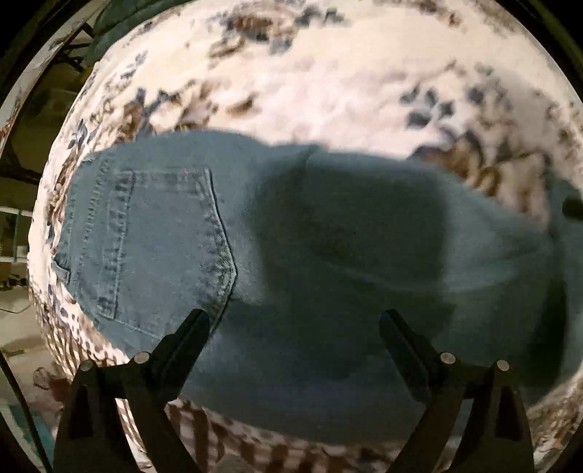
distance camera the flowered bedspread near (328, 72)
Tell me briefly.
Around 0.163 m.
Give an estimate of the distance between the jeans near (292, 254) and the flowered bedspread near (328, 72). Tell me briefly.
~0.175 m
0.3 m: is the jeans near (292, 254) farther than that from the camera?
no
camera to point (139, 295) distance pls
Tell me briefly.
Somewhere near 0.170 m.
